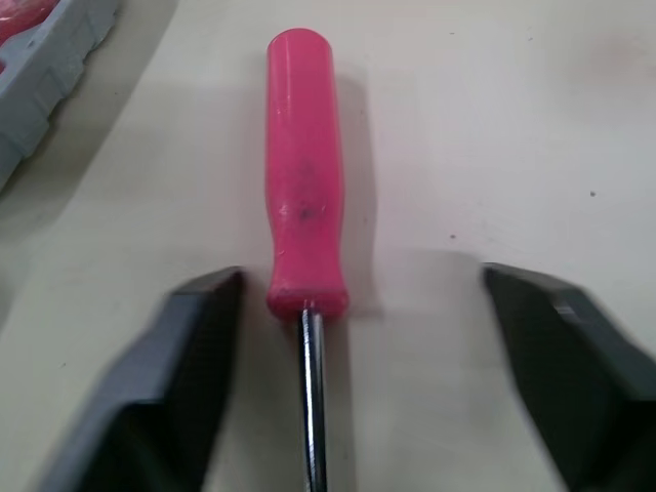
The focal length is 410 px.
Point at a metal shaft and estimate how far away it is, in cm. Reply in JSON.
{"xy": [313, 411], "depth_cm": 7.9}
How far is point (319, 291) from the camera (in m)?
0.087
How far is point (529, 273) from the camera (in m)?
0.091
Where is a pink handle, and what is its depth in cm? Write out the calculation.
Position in the image: (304, 174)
Edges: (265, 176), (343, 173)
Apparent size = √((343 − 265)² + (176 − 173)²) = 78 px
True size ≈ 1.9 cm
Distance = focal length × true size / apparent size = 410 × 1.9 / 78 = 10.0 cm
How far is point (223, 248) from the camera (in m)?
0.101
